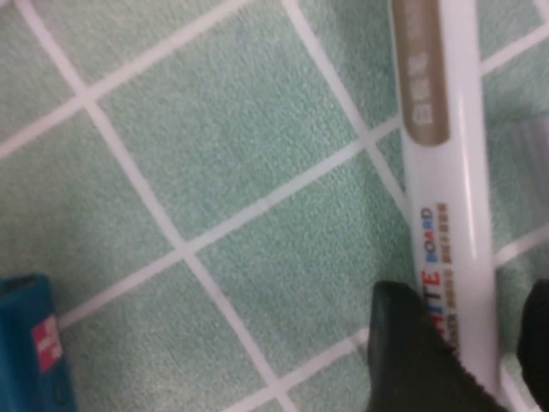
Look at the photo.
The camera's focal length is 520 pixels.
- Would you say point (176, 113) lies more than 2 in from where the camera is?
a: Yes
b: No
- a
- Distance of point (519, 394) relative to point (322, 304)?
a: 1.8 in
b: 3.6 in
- a
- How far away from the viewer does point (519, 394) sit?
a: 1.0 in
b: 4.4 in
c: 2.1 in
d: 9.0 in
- b
